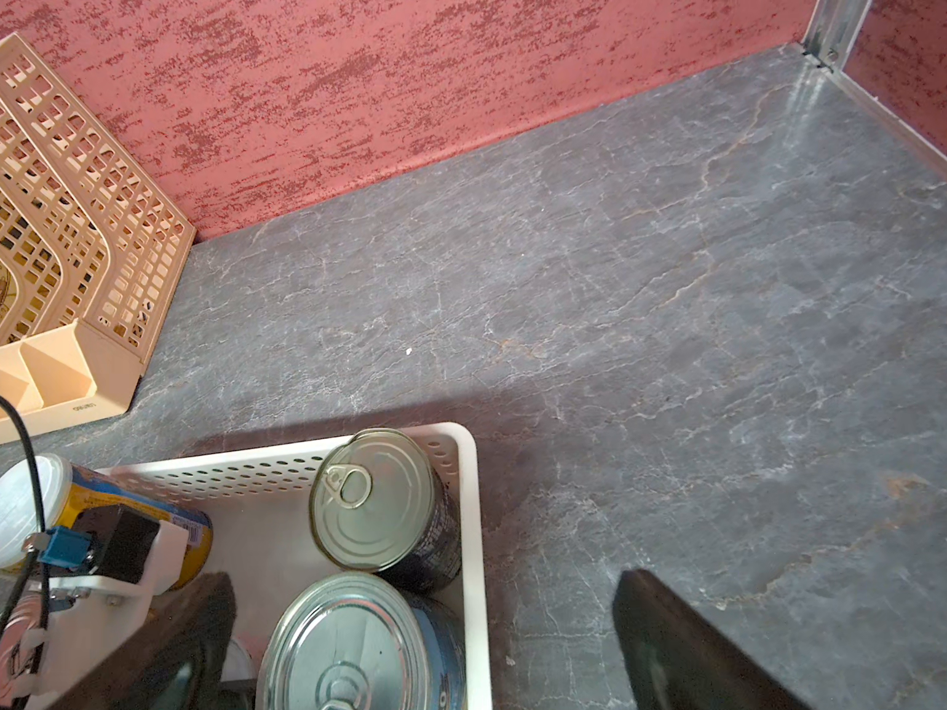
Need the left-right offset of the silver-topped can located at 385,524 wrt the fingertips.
1.8 centimeters left.
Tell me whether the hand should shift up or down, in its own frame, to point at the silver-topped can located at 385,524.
Down.
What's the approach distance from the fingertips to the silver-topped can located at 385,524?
9.8 centimeters.
